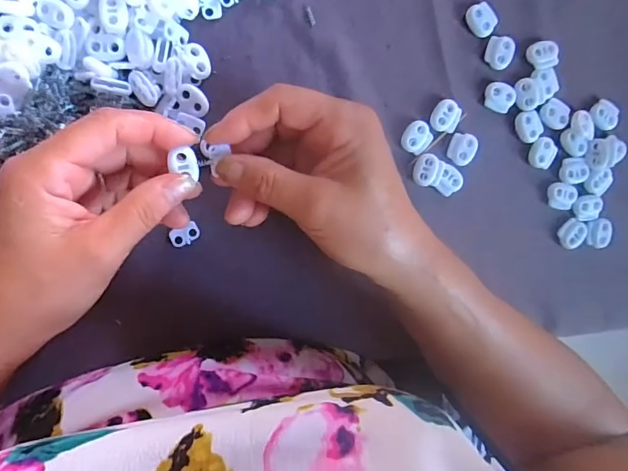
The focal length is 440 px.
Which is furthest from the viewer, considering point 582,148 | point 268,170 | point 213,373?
point 582,148

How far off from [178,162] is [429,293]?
15.2cm

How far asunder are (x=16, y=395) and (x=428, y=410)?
243 millimetres

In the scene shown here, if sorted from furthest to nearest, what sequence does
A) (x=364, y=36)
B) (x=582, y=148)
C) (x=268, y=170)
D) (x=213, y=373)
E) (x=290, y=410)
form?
1. (x=582, y=148)
2. (x=364, y=36)
3. (x=213, y=373)
4. (x=268, y=170)
5. (x=290, y=410)

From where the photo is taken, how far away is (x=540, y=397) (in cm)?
29.3

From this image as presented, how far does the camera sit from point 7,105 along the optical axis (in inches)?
9.22

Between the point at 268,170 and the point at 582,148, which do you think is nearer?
the point at 268,170

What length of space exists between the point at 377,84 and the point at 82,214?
200 mm

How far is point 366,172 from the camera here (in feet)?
0.715

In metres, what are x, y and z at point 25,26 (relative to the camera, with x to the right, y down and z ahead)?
(-0.165, -0.119, 0.237)

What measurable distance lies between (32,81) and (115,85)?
0.144 feet

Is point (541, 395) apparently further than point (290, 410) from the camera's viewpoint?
Yes

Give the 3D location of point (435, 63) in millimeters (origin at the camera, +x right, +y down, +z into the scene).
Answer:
(82, -118, 298)

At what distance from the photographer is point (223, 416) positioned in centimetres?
18.5

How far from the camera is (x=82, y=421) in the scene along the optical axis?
225 millimetres

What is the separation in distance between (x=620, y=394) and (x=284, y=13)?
177.8cm

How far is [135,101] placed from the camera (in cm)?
25.7

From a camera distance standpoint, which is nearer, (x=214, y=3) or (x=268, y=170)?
(x=268, y=170)

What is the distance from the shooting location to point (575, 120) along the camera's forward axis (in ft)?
1.057

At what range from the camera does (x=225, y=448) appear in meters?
0.178

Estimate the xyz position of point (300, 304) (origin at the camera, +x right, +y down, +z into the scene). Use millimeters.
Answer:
(-10, 47, 312)

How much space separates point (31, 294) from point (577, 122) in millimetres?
354

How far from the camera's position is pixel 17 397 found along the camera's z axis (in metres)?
0.270
